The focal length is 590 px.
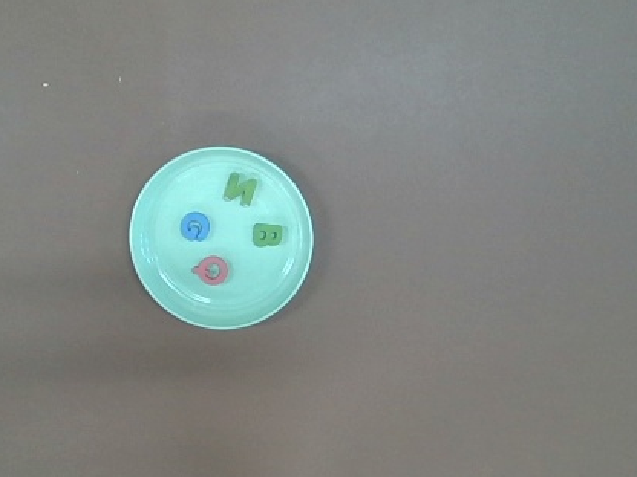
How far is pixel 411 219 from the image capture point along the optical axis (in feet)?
2.187

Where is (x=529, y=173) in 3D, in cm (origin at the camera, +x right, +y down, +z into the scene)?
(22.4, -6.8, 66.6)

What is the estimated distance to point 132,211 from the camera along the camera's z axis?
62.3cm

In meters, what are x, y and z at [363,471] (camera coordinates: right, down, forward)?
(0.055, 0.283, 0.703)

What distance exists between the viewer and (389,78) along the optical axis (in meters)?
0.646

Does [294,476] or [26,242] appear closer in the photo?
[26,242]

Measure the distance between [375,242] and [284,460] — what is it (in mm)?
286

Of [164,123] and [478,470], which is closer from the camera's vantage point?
[164,123]

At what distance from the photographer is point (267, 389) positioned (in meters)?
0.684

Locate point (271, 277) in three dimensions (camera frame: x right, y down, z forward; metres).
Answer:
(-0.053, 0.044, 0.662)

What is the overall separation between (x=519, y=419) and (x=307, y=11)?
20.37 inches

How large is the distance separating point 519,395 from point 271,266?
1.070 feet

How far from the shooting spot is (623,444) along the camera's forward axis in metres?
0.713

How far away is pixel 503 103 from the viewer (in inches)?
25.79

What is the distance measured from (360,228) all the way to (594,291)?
0.272 meters

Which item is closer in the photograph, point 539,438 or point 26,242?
point 26,242

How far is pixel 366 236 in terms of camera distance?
66.6 centimetres

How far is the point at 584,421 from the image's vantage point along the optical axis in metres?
0.707

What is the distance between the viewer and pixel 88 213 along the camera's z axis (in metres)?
0.648

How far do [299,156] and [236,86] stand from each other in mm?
100

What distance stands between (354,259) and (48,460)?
449mm
